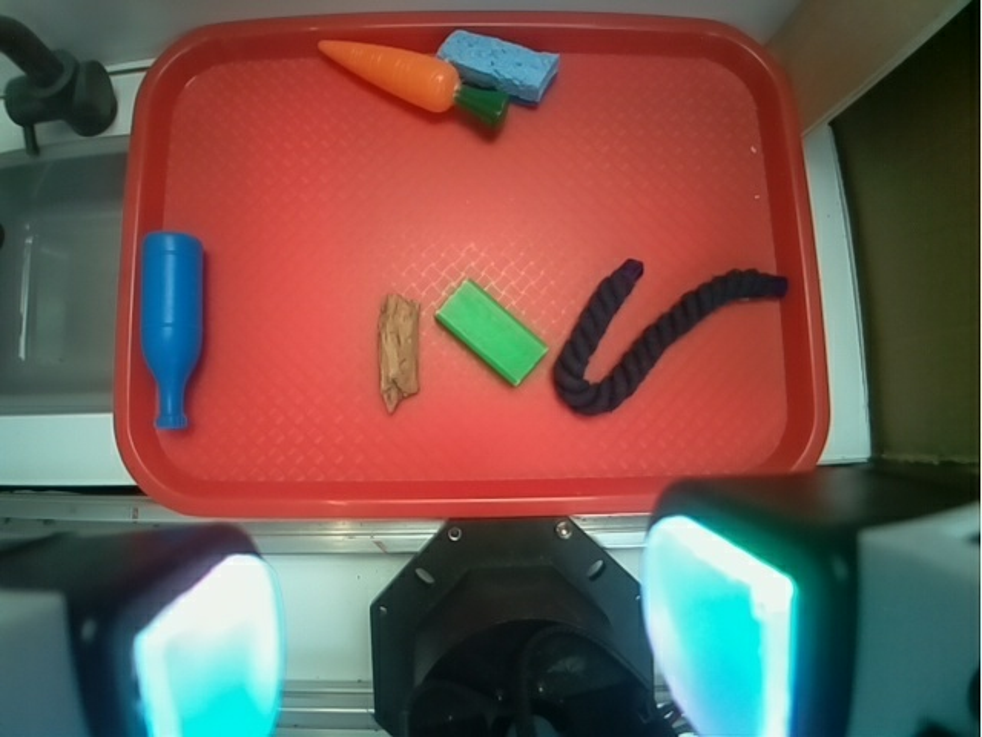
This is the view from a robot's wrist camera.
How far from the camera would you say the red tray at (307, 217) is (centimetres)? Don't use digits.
Thirty centimetres
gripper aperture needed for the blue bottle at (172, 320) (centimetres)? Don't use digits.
Three centimetres
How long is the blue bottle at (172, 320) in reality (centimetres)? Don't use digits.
Eleven centimetres
